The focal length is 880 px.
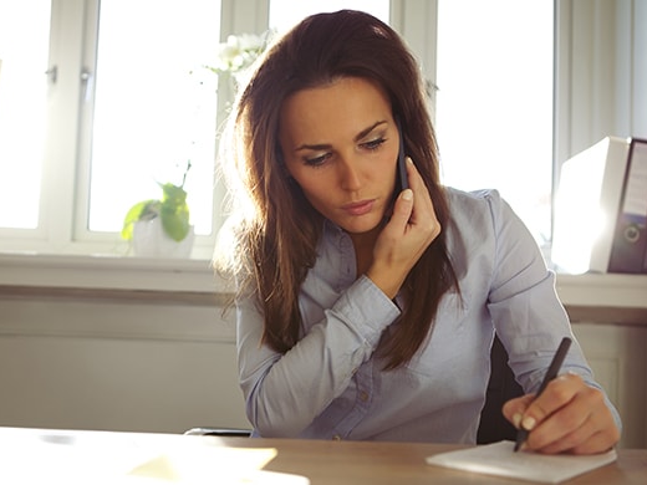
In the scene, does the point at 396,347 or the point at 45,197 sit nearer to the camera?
the point at 396,347

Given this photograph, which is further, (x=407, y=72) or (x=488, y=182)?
(x=488, y=182)

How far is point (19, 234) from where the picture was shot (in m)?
2.41

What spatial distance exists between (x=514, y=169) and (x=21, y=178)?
1.39m

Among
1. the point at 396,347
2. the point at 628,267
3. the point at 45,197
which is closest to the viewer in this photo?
the point at 396,347

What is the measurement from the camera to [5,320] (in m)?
2.23

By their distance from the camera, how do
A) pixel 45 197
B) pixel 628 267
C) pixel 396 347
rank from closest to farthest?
pixel 396 347
pixel 628 267
pixel 45 197

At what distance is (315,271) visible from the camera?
4.65 ft

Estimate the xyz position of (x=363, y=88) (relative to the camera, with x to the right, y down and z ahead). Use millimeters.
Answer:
(60, -228, 1312)

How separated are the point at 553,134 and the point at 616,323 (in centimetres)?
59

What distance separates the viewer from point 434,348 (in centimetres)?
135

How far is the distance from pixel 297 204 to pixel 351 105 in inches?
9.4

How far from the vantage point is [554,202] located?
8.26 ft

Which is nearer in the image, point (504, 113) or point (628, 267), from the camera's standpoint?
point (628, 267)

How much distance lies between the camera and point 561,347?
92cm

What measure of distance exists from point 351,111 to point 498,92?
1.34 m

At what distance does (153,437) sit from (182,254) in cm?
123

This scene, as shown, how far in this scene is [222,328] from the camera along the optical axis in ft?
7.28

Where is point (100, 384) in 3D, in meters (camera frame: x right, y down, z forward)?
(-0.57, 0.36, 2.23)

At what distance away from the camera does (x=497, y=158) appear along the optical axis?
2.51 metres

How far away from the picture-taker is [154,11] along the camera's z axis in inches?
97.3

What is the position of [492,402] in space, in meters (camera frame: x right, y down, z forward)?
(0.26, 0.25, 1.39)

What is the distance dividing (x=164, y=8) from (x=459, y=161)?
94cm
